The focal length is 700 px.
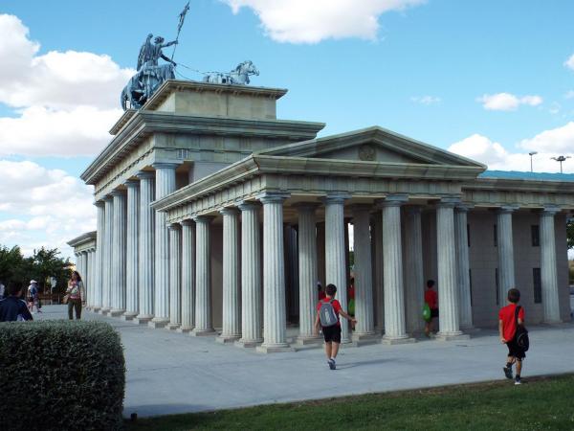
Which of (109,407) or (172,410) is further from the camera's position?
(172,410)

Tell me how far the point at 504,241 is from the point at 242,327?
10.3 m

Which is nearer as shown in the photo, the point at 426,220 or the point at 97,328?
the point at 97,328

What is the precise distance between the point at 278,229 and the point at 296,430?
418 inches

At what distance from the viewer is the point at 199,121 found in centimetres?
3194

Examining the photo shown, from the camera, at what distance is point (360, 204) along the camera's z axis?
2309cm

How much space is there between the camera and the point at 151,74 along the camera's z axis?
4028 cm

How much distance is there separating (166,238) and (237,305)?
30.4 ft

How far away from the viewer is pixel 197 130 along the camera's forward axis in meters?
32.1

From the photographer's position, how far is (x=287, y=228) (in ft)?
109

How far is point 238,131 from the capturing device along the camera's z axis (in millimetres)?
32781

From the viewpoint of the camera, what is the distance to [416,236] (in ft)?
77.3

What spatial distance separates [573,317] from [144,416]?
23.7 m

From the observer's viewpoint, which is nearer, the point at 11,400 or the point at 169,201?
the point at 11,400

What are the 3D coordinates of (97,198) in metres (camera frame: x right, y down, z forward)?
(-12.40, -1.09, 45.59)

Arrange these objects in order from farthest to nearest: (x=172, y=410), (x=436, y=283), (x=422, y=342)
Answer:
(x=436, y=283) → (x=422, y=342) → (x=172, y=410)

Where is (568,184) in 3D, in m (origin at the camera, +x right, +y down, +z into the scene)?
(10.66, -1.18, 26.41)

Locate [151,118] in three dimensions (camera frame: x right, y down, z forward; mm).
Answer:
(-6053, -4342, 31219)

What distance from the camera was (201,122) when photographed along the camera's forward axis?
32.0 m

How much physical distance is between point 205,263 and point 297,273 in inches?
344

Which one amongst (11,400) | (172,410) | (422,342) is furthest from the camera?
(422,342)

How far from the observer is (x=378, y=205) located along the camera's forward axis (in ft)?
71.4

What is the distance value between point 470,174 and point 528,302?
25.8 feet
